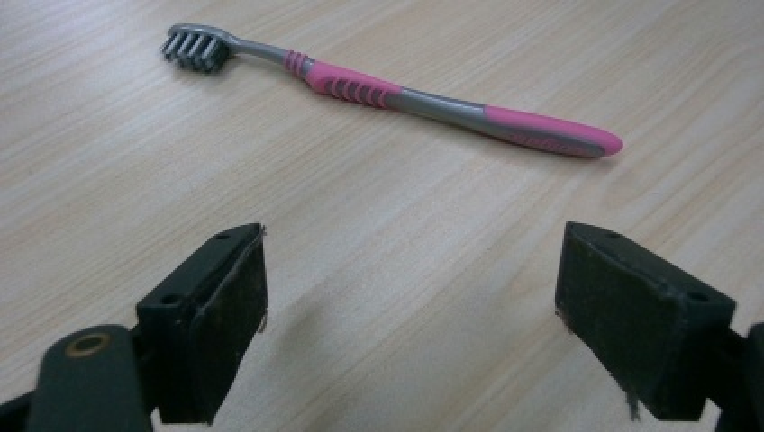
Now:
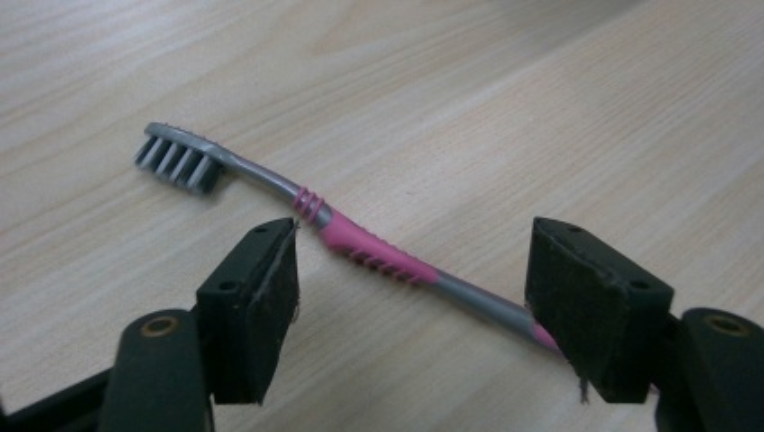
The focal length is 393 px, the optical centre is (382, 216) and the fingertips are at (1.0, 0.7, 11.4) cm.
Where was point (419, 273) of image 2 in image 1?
[386, 89]
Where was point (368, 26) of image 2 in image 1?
out of view
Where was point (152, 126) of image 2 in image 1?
[174, 27]
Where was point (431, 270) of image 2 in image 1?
[395, 86]
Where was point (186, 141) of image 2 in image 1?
[199, 30]
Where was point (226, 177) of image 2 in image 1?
[233, 61]
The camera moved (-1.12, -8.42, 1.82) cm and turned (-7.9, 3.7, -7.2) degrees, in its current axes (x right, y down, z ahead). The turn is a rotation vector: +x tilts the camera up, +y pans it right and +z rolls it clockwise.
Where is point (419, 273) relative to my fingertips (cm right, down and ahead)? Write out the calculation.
In image 1: (386, 89)
Lens distortion: small
With the camera's turn undone = (386, 89) rotated by (7.9, -3.7, 7.2) degrees = (380, 26)
Shift in y = 26 - 273 = -247 px
Pixels from centre = 26 - 216 = -190 px
Depth = (focal length · move down - pixels from centre · move ahead) / shift = (393 · (-8.42) - (-190) · 1.82) / (-247) = (-3309.06 - (-345.8)) / (-247) = -2963.26 / (-247) = 12.0 cm
Right of the camera = (x - centre x) · depth / focal length = (419 - 382) · 12.0 / 393 = 1.1 cm
Down from the camera = (y - centre y) · depth / focal length = (273 - 216) · 12.0 / 393 = 1.7 cm
Offset = (right, down, depth) - fingertips = (1.1, 1.7, 12.0) - (1.0, 0.7, 11.4) = (0.1, 1.0, 0.6) cm
Between the fingers? maybe
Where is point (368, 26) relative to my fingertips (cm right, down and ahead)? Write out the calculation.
In image 1: out of view, so can't triangulate
Depth by eye ≈ 16.3 cm
Right of the camera = (x - centre x) · depth / focal length = (368 - 382) · 16.3 / 393 = -0.6 cm
Down from the camera = (y - centre y) · depth / focal length = (26 - 216) · 16.3 / 393 = -7.9 cm
Offset = (right, down, depth) - fingertips = (-0.6, -7.9, 16.3) - (1.0, 0.7, 11.4) = (-1.6, -8.6, 4.9) cm
Between the fingers? no
